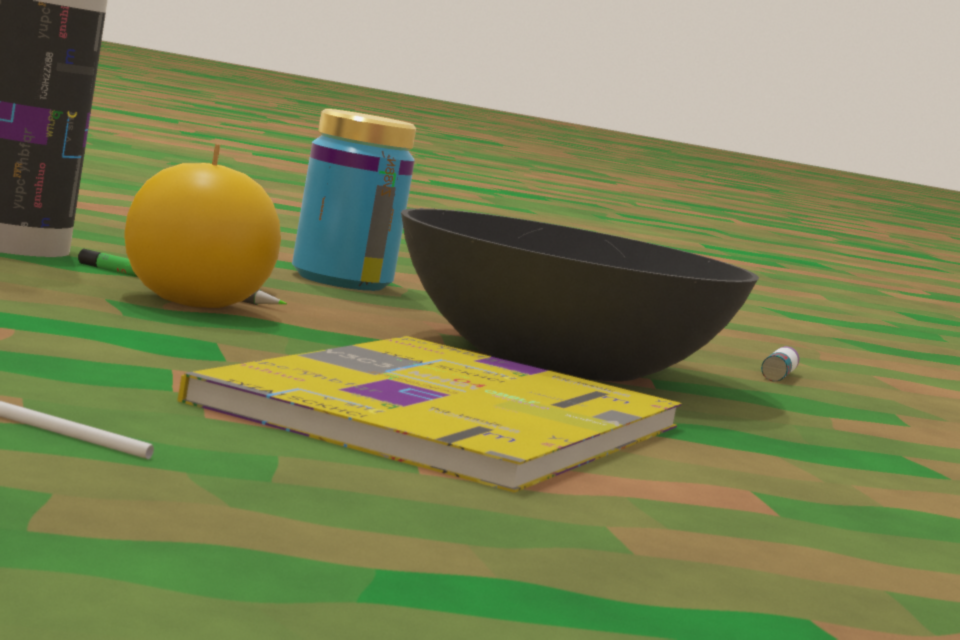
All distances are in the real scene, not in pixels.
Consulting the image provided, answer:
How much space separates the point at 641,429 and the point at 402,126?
34.8 centimetres

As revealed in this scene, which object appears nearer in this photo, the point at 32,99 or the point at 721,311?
the point at 721,311

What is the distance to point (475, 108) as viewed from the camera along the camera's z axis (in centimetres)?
521.3

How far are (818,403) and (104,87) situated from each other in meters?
1.983

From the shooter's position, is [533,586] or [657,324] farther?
[657,324]

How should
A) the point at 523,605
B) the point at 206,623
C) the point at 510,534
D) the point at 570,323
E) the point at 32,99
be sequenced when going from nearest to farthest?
the point at 206,623 → the point at 523,605 → the point at 510,534 → the point at 570,323 → the point at 32,99

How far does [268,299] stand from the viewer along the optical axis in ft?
3.103

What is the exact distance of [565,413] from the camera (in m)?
0.744

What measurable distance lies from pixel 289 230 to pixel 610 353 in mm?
485

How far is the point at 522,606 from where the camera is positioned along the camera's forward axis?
50.7 cm

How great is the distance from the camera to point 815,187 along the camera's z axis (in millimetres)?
3937

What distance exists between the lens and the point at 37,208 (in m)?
0.974

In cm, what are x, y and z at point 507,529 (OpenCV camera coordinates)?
(0.9, 6.5, 58.7)

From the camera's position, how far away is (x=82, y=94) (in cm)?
98.1

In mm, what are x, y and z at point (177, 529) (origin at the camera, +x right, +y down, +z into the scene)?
(-84, 58, 521)

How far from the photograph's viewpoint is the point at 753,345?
3.771 feet

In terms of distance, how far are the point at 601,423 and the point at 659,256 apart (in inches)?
11.21
